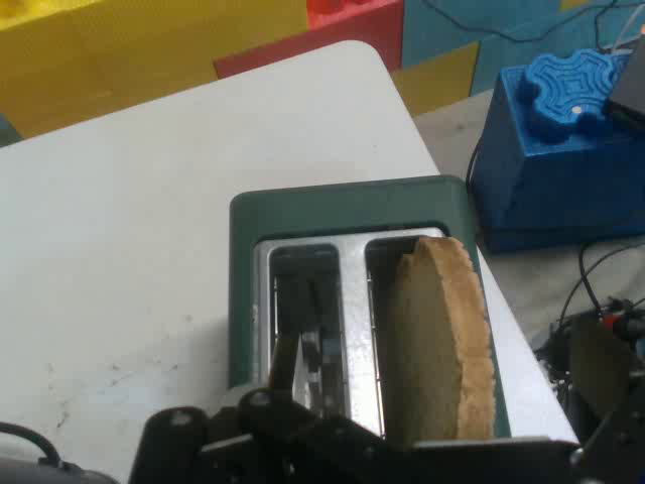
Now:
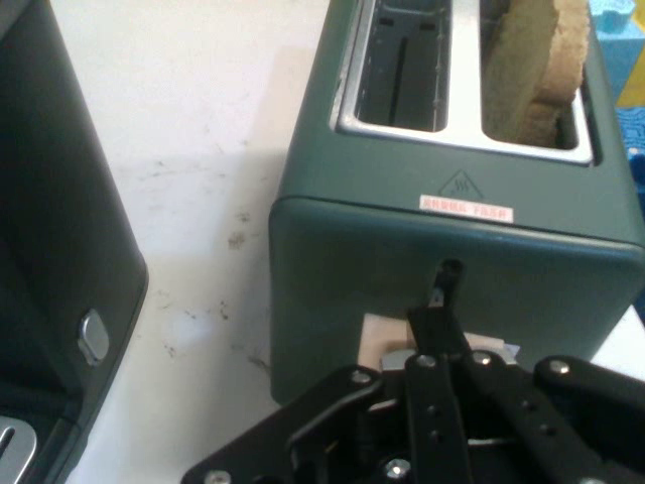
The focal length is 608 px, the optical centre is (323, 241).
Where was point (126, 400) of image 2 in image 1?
out of view
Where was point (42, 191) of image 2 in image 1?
out of view
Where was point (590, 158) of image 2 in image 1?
out of view
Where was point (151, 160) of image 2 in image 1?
[104, 366]
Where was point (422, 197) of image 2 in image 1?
out of view
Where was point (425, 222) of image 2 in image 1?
out of view
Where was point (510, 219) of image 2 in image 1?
out of view
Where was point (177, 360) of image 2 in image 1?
out of view
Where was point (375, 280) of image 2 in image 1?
out of view
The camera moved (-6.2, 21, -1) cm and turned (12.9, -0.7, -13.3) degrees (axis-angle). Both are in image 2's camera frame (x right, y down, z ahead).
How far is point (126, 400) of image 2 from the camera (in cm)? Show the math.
Same point in image 1: out of view, so can't triangulate
Depth ≈ 31.9 cm
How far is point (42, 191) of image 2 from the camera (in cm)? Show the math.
Same point in image 1: out of view, so can't triangulate
Depth ≈ 23.9 cm
